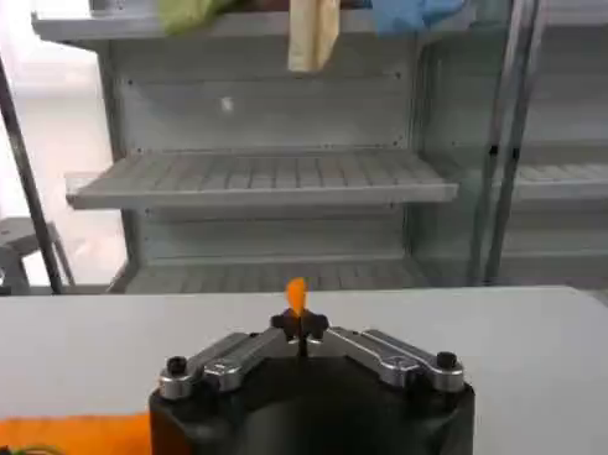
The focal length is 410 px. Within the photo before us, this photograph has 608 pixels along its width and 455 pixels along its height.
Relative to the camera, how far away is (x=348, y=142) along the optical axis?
1262mm

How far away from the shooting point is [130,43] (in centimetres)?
114.3

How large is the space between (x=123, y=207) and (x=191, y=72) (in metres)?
0.473

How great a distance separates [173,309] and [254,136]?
924 millimetres

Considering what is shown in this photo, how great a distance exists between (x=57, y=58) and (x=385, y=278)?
4.228 ft

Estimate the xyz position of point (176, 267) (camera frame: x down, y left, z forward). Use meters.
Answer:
(0.133, 0.424, 1.341)

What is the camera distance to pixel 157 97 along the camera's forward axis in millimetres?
1197

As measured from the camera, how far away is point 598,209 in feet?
3.779

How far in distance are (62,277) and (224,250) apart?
49.8 cm

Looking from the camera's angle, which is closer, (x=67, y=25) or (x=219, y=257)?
(x=67, y=25)

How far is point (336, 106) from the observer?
1223mm

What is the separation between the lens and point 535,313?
1.274 ft

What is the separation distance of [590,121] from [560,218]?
261 millimetres

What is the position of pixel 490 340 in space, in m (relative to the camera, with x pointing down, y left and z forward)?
(0.097, -0.159, 0.352)

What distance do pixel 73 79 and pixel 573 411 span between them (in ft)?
5.159

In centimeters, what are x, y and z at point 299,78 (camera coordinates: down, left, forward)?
(-42.9, 1.6, 118.8)

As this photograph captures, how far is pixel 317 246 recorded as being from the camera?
4.457 feet

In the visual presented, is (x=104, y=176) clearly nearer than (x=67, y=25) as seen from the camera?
No

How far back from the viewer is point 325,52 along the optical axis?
822 mm

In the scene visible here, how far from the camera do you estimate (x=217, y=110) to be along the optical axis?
121.7cm

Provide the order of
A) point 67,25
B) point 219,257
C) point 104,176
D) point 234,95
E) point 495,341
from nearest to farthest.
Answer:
point 495,341 → point 67,25 → point 104,176 → point 234,95 → point 219,257

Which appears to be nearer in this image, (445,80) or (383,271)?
(445,80)

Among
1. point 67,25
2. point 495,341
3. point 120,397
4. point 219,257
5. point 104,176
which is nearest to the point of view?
point 120,397
